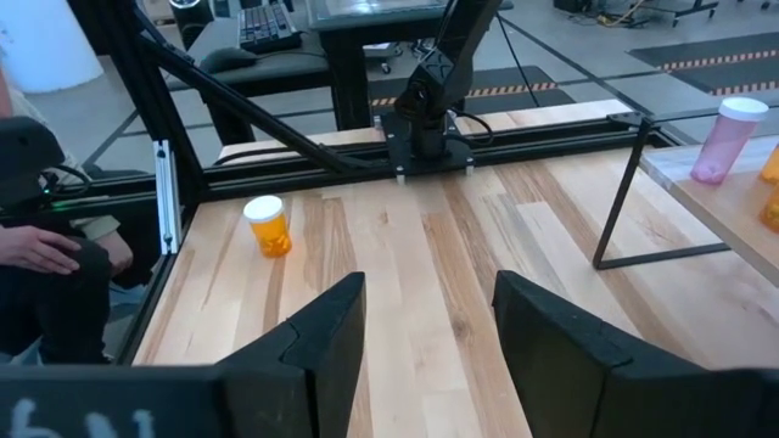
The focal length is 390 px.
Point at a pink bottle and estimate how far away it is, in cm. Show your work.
Position in the image: (743, 110)
Edges: (712, 130), (740, 149)
Size in pixels = sqrt((740 - 712)**2 + (149 - 130)**2) = 34 px
Physical size ~ 2.3 cm
Depth = focal length * physical size / size in pixels = 390 * 2.3 / 34 = 26.4 cm
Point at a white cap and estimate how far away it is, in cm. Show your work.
Position in the image: (263, 208)
Edges: (244, 209), (282, 209)
Size in pixels = 282 - 244 = 38 px
Physical size ~ 4.7 cm
Depth = focal length * physical size / size in pixels = 390 * 4.7 / 38 = 48.2 cm
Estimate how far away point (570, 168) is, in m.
0.60
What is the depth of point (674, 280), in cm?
42.1
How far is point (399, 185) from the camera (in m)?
0.60
